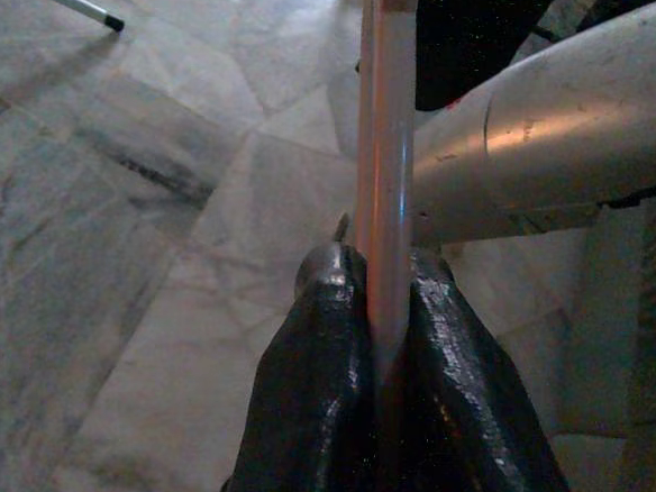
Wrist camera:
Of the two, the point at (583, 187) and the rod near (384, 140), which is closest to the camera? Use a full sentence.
Comparing how far the point at (583, 187) and the rod near (384, 140) are from the camera, the nearer is the rod near (384, 140).
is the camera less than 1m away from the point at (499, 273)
yes
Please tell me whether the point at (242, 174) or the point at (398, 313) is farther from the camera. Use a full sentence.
Comparing how far the point at (242, 174) and the point at (398, 313) are from the camera, the farther is the point at (242, 174).
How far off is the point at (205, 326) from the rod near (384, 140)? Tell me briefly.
The rod near (384, 140) and the point at (205, 326) are 0.686m apart.
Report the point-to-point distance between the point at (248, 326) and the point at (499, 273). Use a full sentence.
The 3D distance between the point at (248, 326) and the point at (499, 273) comes to 0.474m.
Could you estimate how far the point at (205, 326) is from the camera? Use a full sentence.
The point at (205, 326) has a depth from the camera of 0.715m.
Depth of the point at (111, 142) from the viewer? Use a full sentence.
Looking through the camera, the point at (111, 142) is about 0.798m away.
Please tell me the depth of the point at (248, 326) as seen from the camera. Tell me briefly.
Measured from the camera, the point at (248, 326) is 0.728m away.
